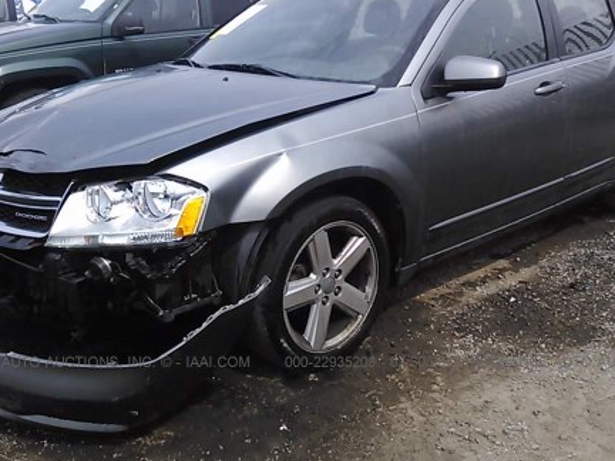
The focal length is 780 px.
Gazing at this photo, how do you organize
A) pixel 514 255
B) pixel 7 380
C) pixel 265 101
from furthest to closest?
pixel 514 255, pixel 265 101, pixel 7 380

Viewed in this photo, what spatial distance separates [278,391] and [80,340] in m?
0.88

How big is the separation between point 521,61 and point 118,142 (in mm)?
2333

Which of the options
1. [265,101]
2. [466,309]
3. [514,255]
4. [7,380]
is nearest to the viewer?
[7,380]

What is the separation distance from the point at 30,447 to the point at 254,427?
2.70 ft

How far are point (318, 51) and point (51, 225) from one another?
170cm

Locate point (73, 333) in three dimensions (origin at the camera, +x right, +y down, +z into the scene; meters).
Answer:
(-0.84, 0.37, 2.78)

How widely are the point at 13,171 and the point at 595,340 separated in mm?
2715

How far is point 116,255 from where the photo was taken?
8.86ft

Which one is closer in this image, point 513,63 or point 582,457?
point 582,457

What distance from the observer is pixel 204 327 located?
2.69 metres

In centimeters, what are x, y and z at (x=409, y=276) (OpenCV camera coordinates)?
(48, 22, 369)

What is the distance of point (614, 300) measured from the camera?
416 centimetres

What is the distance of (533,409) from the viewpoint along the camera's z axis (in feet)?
10.4

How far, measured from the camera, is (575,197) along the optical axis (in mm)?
4673

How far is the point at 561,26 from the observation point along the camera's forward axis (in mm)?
4484

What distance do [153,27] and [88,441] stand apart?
5.10 meters

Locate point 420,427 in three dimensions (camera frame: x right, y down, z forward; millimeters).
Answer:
(430, 750, 3019)

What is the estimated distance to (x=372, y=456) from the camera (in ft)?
9.35

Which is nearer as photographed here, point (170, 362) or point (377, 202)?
point (170, 362)

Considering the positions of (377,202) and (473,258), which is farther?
(473,258)

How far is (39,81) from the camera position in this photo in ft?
21.5

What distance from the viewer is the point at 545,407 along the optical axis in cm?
318
